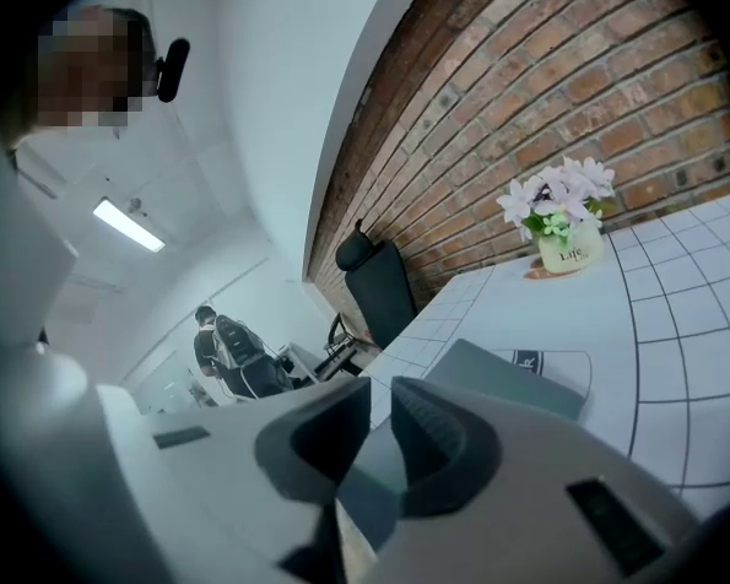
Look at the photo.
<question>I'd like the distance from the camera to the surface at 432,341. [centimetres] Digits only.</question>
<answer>38.4</answer>
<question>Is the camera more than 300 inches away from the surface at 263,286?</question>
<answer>no</answer>
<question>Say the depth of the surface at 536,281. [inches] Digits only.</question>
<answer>10.8</answer>
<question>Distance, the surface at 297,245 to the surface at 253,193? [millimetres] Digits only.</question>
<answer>1081</answer>
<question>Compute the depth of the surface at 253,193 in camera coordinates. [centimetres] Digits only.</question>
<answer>194.9</answer>
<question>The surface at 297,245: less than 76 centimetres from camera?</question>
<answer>no</answer>
